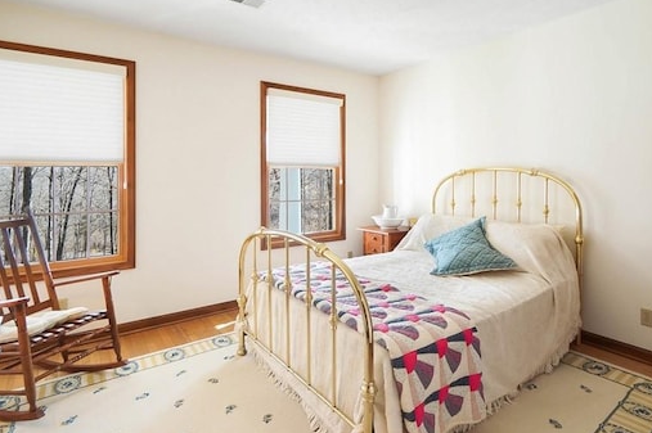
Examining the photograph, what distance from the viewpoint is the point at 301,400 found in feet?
6.97

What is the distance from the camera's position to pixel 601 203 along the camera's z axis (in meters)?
2.71

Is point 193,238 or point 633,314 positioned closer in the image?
point 633,314

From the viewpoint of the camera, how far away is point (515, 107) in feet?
10.4

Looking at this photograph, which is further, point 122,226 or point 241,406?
point 122,226

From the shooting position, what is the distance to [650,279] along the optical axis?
253 centimetres

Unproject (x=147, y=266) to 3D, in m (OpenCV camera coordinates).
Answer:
(-1.49, 0.41, 3.26)

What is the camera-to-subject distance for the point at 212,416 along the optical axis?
6.84 ft

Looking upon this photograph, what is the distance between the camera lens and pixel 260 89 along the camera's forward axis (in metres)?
3.71

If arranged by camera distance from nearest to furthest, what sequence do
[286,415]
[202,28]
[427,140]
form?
[286,415]
[202,28]
[427,140]

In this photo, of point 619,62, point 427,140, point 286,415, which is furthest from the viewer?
point 427,140

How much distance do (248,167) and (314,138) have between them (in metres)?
0.85

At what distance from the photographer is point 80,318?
2444 mm

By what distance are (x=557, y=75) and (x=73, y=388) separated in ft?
13.0

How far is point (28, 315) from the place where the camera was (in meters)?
2.50

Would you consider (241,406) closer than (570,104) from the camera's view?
Yes

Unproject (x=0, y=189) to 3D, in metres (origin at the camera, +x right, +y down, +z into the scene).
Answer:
(-2.32, -0.20, 2.80)

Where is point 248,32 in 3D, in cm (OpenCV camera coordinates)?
(-65, -156, 316)

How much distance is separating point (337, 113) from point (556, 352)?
3.05m

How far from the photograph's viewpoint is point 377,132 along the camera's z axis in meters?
4.59

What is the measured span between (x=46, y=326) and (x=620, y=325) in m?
3.70

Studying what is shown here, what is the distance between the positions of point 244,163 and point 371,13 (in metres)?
1.77

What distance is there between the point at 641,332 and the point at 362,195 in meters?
2.79
